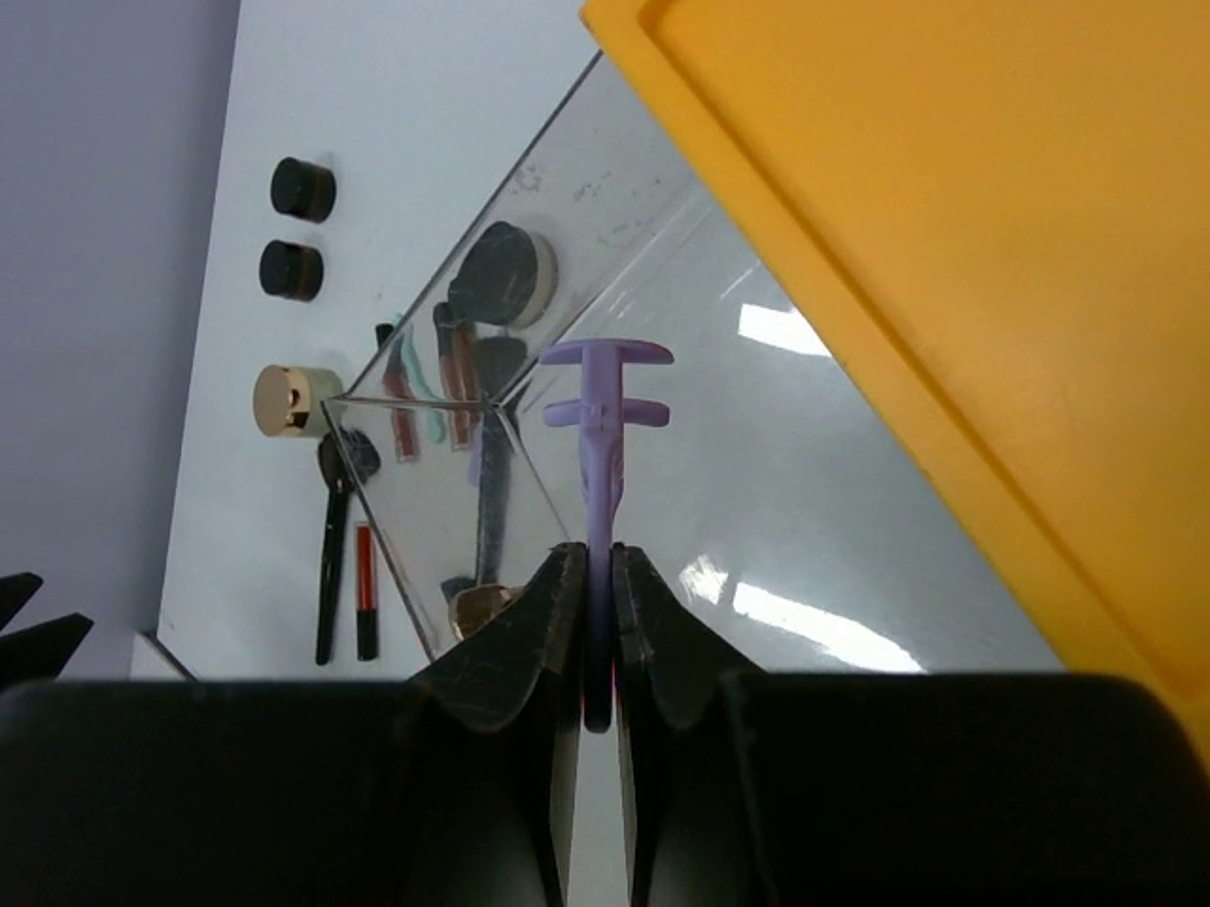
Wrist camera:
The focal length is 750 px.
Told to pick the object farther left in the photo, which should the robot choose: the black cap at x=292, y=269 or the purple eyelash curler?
The black cap
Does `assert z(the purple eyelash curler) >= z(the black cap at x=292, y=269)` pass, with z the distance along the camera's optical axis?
No
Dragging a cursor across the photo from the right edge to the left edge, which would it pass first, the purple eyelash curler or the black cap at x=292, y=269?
The purple eyelash curler
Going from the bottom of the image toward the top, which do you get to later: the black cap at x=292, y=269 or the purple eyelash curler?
The black cap
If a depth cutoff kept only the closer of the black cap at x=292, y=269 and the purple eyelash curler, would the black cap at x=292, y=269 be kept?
No
